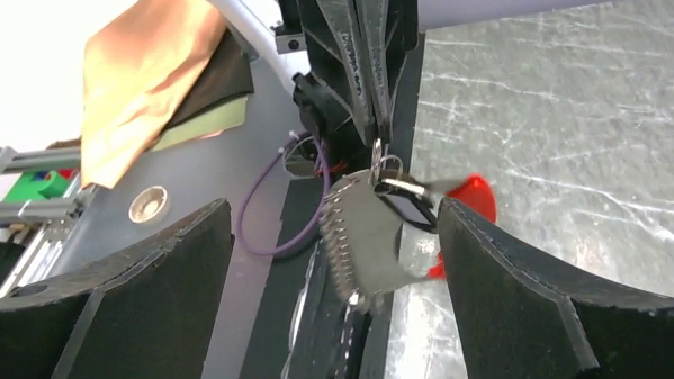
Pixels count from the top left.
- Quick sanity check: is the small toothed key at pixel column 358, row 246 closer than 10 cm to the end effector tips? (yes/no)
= yes
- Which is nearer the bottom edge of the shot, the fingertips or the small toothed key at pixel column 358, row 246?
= the small toothed key at pixel column 358, row 246
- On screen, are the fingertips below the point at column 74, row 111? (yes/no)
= yes
